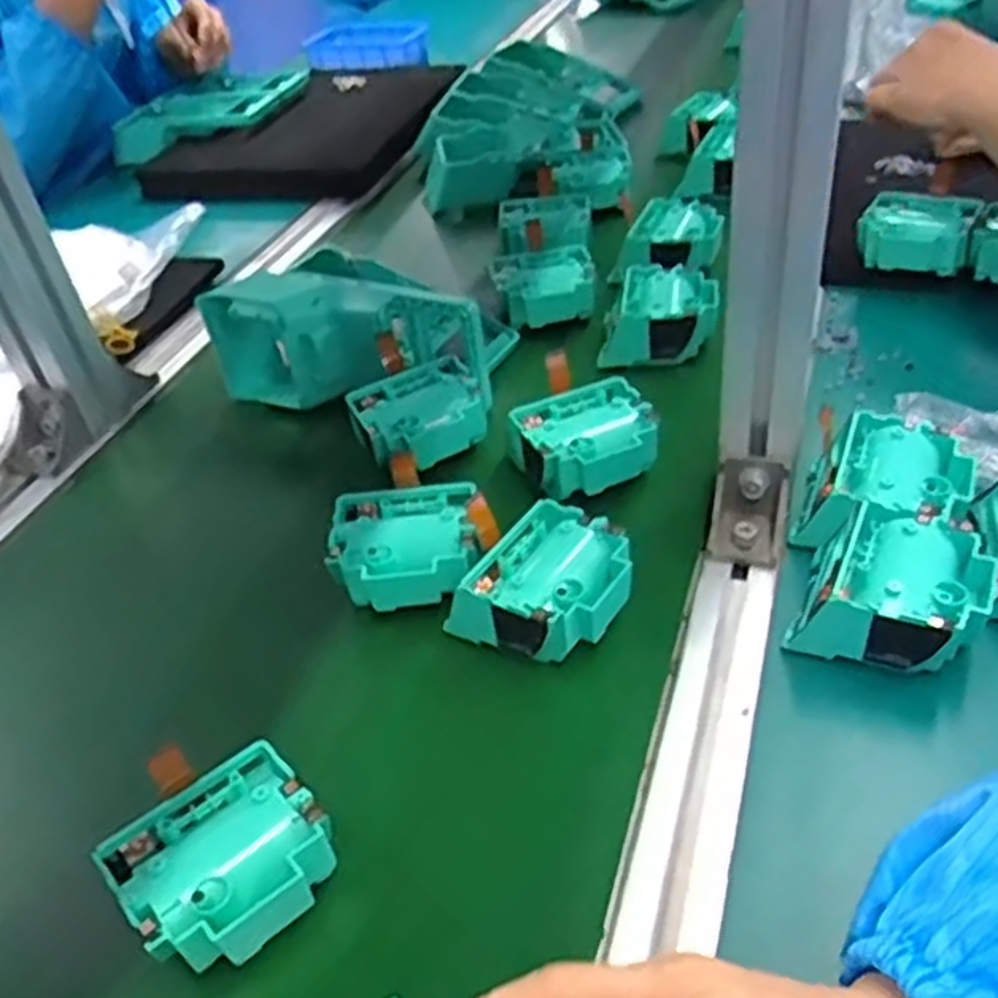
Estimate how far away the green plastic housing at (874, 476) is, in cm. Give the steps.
Edges: (791, 526), (976, 483)
Physical size ≈ 9.7 cm
Apparent size = √((976 − 791)² + (526 − 483)²) = 190 px
Focal length ≈ 930 px
Distance from the camera = focal length × physical size ÷ apparent size = 930 × 9.7 ÷ 190 = 47.5 cm
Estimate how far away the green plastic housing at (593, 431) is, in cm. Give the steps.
Edges: (513, 461), (657, 415)
Physical size ≈ 8.6 cm
Apparent size = √((657 − 513)² + (461 − 415)²) = 151 px
Distance from the camera = focal length × physical size ÷ apparent size = 930 × 8.6 ÷ 151 = 53.0 cm
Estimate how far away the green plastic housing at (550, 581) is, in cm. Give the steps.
Edges: (477, 562), (626, 604)
Physical size ≈ 7.5 cm
Apparent size = √((626 − 477)² + (604 − 562)²) = 155 px
Distance from the camera = focal length × physical size ÷ apparent size = 930 × 7.5 ÷ 155 = 45.0 cm
